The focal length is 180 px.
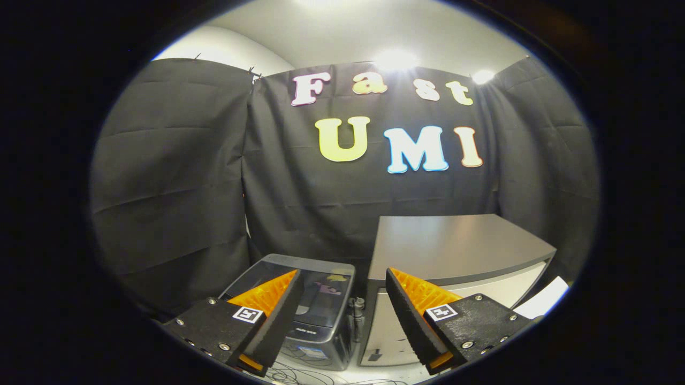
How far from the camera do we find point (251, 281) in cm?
47.2

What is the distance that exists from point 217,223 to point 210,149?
46.5 centimetres

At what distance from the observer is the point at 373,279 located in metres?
0.213

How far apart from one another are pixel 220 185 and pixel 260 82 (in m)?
0.924

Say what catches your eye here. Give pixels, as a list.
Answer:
- small top-loading washing machine (316, 326)

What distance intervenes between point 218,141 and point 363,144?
0.869m

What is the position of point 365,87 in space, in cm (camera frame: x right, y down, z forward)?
(11.7, -86.0, 93.8)

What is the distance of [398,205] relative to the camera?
3.215ft

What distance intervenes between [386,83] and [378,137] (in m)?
0.492

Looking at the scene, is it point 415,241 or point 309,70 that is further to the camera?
point 309,70

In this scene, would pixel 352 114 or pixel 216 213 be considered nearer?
pixel 216 213

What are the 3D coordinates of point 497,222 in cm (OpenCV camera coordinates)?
(40.3, 7.0, 34.0)

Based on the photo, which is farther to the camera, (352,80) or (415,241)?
(352,80)

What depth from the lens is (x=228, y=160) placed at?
2.725 ft

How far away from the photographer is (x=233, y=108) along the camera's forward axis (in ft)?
2.653

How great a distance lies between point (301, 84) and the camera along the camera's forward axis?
3.073ft

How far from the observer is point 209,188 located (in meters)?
0.717

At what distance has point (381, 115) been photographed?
3.127 feet
